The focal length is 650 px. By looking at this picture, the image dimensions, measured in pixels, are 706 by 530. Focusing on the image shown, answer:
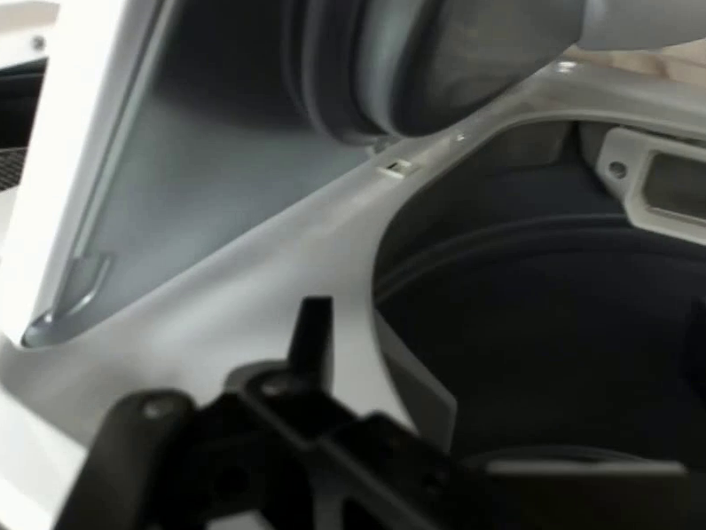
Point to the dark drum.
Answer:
[573, 308]

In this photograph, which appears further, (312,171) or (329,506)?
(312,171)

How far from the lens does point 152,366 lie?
0.741ft

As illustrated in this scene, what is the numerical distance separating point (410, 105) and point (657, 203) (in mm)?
374

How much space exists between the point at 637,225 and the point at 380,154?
0.831 ft

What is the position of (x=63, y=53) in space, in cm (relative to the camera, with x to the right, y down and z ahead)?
(-5.1, -3.8, 11.8)

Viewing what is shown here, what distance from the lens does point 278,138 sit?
215mm

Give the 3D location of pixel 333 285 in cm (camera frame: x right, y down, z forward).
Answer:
(-0.8, 0.9, 28.6)

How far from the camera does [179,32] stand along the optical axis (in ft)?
0.394

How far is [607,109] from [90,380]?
1.276ft

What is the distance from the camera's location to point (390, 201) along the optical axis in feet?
1.150

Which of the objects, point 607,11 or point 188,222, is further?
point 607,11

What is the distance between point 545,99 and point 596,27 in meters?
0.074

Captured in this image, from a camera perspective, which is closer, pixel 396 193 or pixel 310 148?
pixel 310 148

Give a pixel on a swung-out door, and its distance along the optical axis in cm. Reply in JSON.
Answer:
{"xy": [227, 166], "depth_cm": 20.2}

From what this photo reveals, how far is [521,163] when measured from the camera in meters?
0.499

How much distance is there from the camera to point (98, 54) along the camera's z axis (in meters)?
0.114

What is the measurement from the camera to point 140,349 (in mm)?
231

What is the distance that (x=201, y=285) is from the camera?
26.4cm
